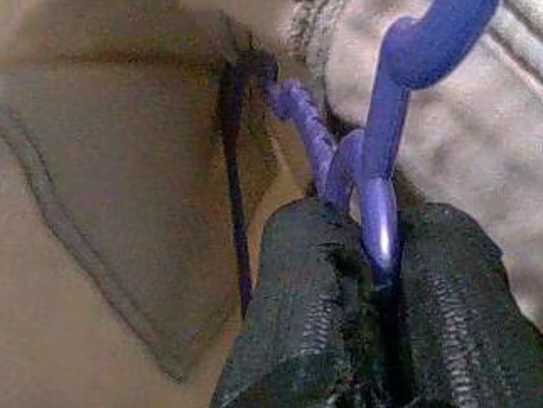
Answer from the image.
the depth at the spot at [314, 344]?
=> 6.5 cm
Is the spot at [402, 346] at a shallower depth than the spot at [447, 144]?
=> yes
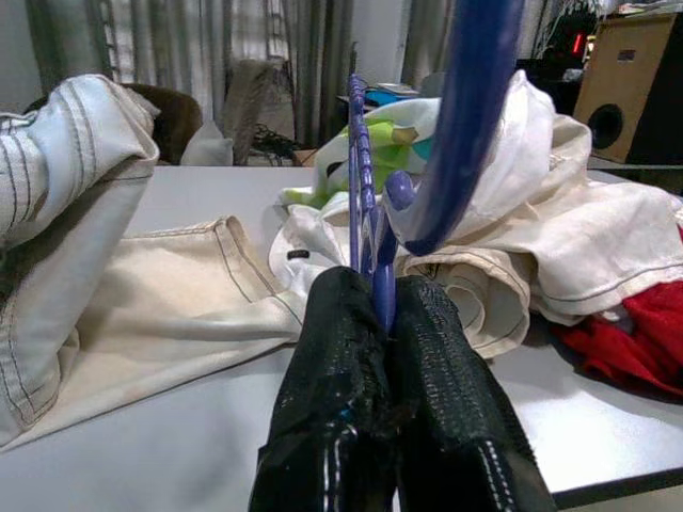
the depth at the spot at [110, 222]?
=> 23.3 cm
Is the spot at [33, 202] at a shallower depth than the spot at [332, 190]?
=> yes
